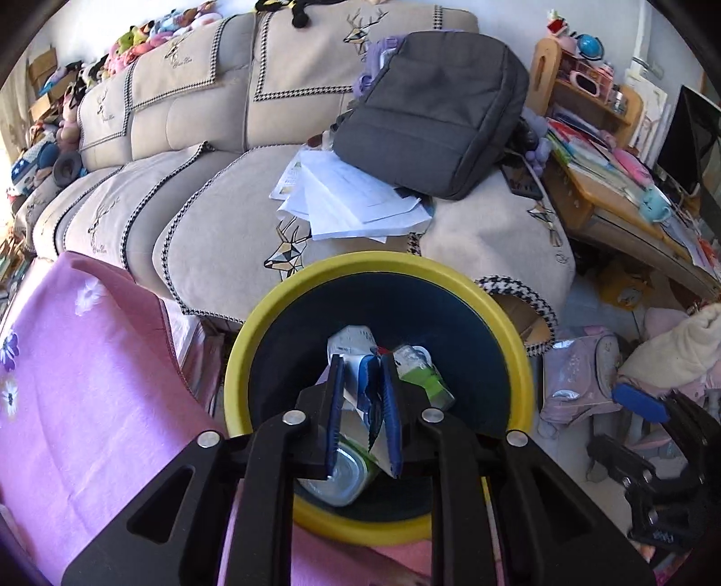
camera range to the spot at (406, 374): 227 millimetres.
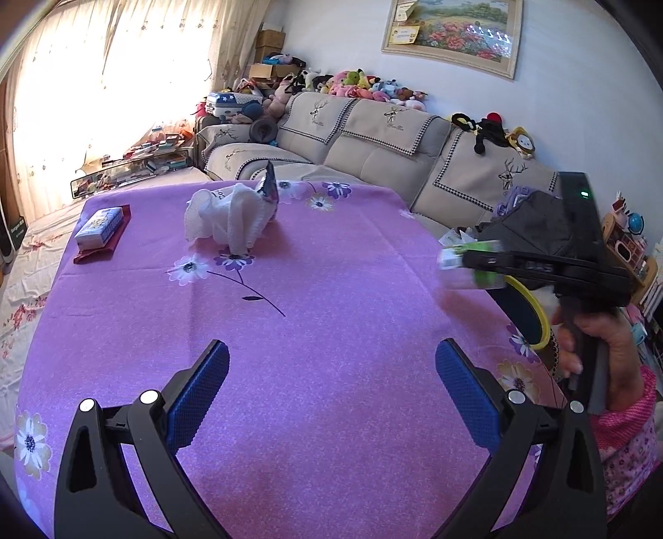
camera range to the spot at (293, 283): 274 millimetres.
